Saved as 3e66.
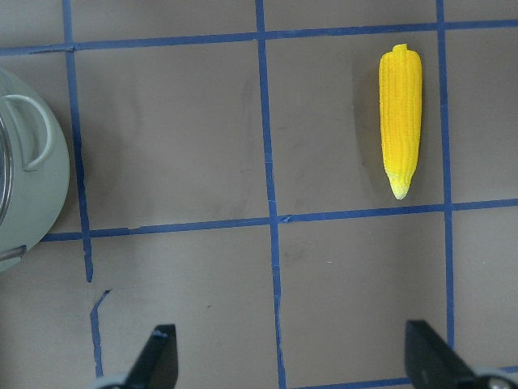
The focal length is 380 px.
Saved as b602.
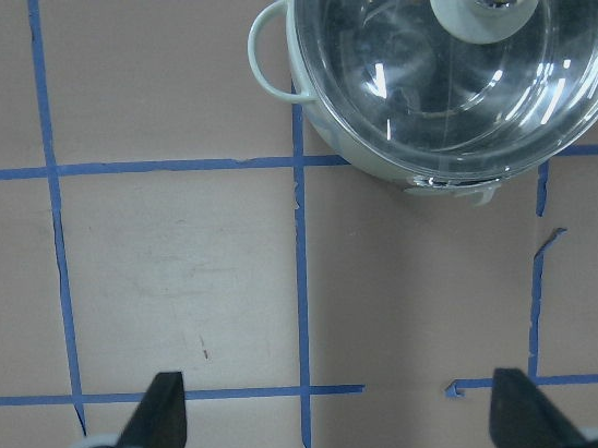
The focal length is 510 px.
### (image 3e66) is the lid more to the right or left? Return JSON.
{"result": "left"}

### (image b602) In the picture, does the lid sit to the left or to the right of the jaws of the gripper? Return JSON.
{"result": "right"}

